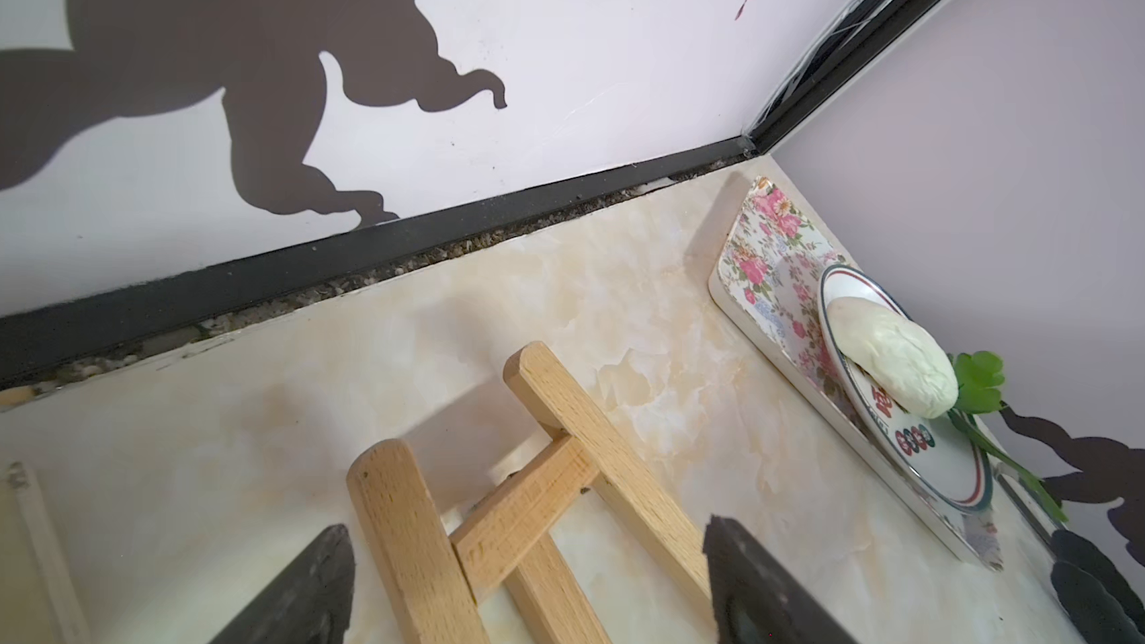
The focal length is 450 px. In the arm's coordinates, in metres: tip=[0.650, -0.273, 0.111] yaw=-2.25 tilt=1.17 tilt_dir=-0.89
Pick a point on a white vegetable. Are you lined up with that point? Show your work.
White vegetable: pixel (881, 339)
Where the gripper would land if it went straight down: (441, 585)
Offset right in the picture ≈ 0.336 m
Offset up in the picture ≈ 0.173 m
Picture right, in the arm's axes = (cos(yaw), sin(yaw)) = (cos(-2.25), sin(-2.25)) = (-0.628, -0.778)
Picture up, in the arm's axes = (-sin(yaw), cos(yaw)) = (0.778, -0.628)
Move = offset right × picture right + offset up × picture up = 0.336 × (-0.628, -0.778) + 0.173 × (0.778, -0.628) = (-0.076, -0.370) m
Target = tip + move = (0.650, -0.273) + (-0.076, -0.370) = (0.574, -0.643) m
Length of the move = √((-0.076)² + (-0.370)²) = 0.378 m
Lined up (within 0.02 m)? 0.378 ≥ 0.02, so no
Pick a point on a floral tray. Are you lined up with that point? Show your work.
Floral tray: pixel (778, 253)
Where the gripper would land if it went straight down: (441, 585)
Offset right in the picture ≈ 0.312 m
Offset up in the picture ≈ 0.276 m
Picture right, in the arm's axes = (cos(yaw), sin(yaw)) = (cos(-2.25), sin(-2.25)) = (-0.628, -0.778)
Picture up, in the arm's axes = (-sin(yaw), cos(yaw)) = (0.778, -0.628)
Move = offset right × picture right + offset up × picture up = 0.312 × (-0.628, -0.778) + 0.276 × (0.778, -0.628) = (0.019, -0.416) m
Target = tip + move = (0.650, -0.273) + (0.019, -0.416) = (0.669, -0.689) m
Length of the move = √(0.019² + (-0.416)²) = 0.416 m
Lined up (within 0.02 m)? 0.416 ≥ 0.02, so no
